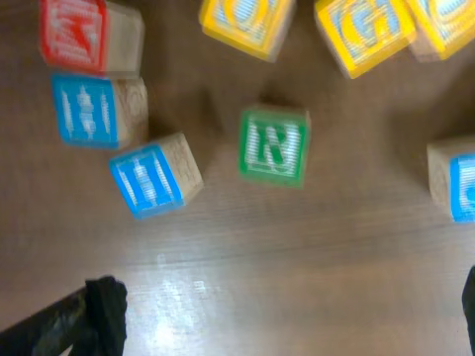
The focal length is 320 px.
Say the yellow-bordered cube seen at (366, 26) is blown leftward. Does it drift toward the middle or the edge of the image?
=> The middle
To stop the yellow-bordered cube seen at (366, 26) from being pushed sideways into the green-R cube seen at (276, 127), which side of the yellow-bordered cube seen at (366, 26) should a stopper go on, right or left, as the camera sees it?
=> Left
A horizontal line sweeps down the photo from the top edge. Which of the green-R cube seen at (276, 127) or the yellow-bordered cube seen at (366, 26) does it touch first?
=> The yellow-bordered cube
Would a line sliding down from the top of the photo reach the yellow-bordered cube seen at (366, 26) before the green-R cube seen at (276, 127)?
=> Yes
